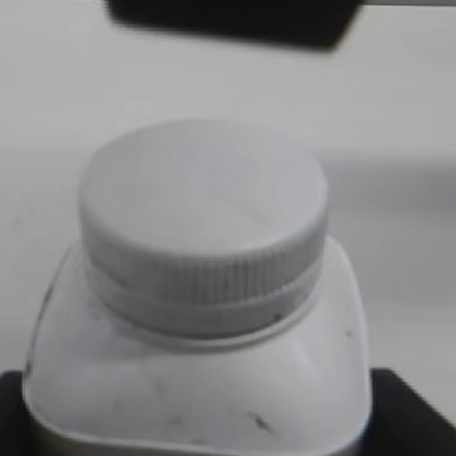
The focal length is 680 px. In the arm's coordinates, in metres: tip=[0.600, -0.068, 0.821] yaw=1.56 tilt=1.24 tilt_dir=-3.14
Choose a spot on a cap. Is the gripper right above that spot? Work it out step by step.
Cap: at (205, 210)
Spot straight below the gripper: (193, 402)
Gap right in the image: about 0.002 m
Gap up in the image: about 0.002 m
Image right, in the arm's axes = (cos(yaw), sin(yaw)) = (cos(1.56), sin(1.56)) = (0.011, 1.000)
Image up, in the arm's axes = (-sin(yaw), cos(yaw)) = (-1.000, 0.011)
Move = gap right * image right + gap up * image up = 0.002 * (0.011, 1.000) + 0.002 * (-1.000, 0.011) = (-0.002, 0.002) m
Target = tip + move = (0.600, -0.068) + (-0.002, 0.002) = (0.598, -0.066) m
Distance to move = sqrt((-0.002)^2 + 0.002^2) = 0.003 m
Lined up (within 0.02 m)? 0.003 < 0.02, so yes
